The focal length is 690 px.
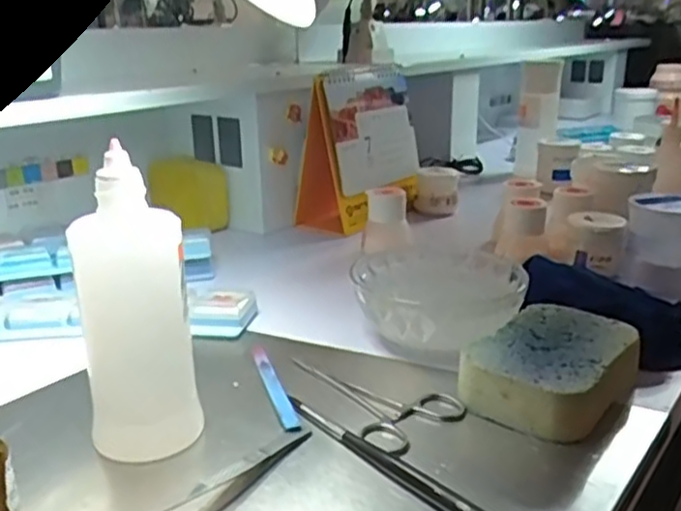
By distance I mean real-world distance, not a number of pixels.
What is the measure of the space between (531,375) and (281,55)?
2.443ft

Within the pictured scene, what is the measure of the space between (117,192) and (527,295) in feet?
0.956

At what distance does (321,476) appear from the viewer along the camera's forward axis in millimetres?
347

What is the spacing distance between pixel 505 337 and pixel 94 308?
243 mm

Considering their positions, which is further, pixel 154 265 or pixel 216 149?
pixel 216 149

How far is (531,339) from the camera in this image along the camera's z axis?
0.429 metres

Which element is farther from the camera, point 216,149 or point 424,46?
point 424,46

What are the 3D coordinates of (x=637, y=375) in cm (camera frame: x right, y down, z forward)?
(19.0, 7.7, 43.8)

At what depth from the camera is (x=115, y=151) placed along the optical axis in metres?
0.333

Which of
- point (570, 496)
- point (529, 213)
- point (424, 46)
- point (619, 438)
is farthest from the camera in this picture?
point (424, 46)

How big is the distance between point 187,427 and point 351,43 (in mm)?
720

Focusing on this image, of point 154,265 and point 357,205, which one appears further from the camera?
point 357,205

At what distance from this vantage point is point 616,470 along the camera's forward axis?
349 mm

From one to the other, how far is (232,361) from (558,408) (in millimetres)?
213

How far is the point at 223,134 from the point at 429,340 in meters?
0.404

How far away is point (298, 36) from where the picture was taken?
3.250ft

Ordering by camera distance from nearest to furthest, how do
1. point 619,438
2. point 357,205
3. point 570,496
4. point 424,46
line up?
point 570,496, point 619,438, point 357,205, point 424,46

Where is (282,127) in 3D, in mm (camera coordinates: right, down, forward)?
(-62, -137, 735)

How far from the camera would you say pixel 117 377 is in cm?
35.4

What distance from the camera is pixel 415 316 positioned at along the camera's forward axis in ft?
1.440

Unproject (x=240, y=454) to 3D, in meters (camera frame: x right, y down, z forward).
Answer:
(-0.053, 0.105, 0.364)

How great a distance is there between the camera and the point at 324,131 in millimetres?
737

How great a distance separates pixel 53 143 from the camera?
27.63 inches
